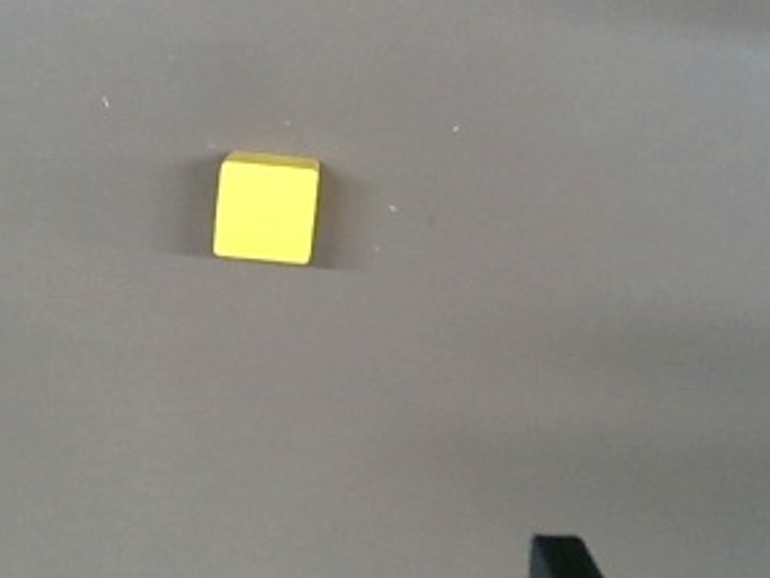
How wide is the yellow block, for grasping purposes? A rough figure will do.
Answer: 0.05 m.
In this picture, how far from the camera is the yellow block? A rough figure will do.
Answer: 0.51 m.
